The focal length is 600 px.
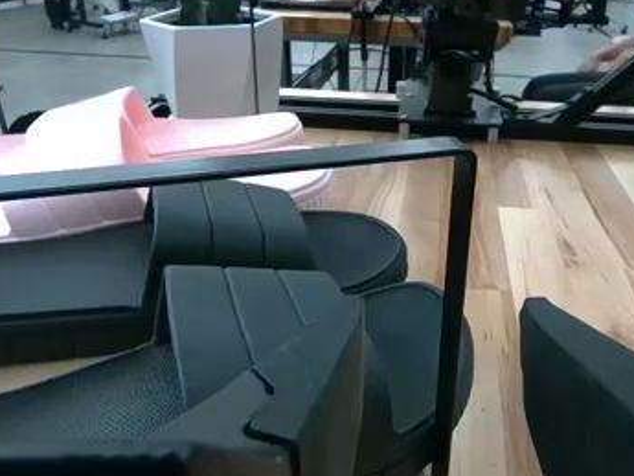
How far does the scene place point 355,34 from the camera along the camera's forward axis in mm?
1733

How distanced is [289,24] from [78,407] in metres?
1.693

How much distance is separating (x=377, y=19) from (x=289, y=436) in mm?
1800

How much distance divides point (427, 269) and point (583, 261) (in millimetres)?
126

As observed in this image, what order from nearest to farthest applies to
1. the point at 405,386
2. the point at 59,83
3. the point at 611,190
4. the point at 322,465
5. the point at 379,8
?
the point at 322,465 < the point at 405,386 < the point at 611,190 < the point at 379,8 < the point at 59,83

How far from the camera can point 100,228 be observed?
0.356m

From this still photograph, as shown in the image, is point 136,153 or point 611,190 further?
point 611,190

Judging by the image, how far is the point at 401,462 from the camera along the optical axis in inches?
7.87

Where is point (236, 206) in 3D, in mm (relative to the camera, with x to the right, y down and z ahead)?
(-39, -16, 302)

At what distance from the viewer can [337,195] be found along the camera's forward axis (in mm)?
574

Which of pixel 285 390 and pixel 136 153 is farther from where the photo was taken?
pixel 136 153

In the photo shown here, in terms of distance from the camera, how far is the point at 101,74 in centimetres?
445.0

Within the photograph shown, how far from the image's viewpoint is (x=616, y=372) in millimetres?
71

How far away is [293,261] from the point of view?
11.33 inches

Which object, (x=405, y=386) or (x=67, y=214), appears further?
(x=67, y=214)

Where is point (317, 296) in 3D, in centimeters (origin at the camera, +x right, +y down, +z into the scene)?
(0.1, 2.2, 22.4)

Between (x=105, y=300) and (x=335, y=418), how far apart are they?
9.53 inches

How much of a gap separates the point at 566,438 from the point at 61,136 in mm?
408

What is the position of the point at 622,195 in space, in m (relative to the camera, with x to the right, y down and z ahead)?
(0.304, -0.042, 0.558)

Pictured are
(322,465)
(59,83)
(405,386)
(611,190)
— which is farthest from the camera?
(59,83)

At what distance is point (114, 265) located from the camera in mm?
320

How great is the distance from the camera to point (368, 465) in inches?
7.63

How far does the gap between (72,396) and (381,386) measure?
0.364 ft
